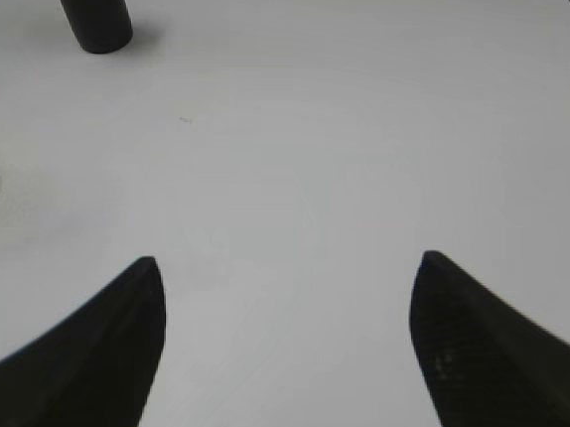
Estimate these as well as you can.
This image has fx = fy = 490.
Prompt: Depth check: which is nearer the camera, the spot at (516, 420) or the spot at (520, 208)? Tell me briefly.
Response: Closer: the spot at (516, 420)

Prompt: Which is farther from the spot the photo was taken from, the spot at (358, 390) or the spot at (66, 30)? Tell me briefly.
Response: The spot at (66, 30) is more distant.

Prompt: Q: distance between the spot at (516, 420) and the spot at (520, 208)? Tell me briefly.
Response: About 34.0 centimeters.

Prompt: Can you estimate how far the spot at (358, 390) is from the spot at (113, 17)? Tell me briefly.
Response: Roughly 41.1 centimeters in a straight line.

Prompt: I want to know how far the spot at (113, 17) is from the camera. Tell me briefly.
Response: Approximately 48.1 centimeters.

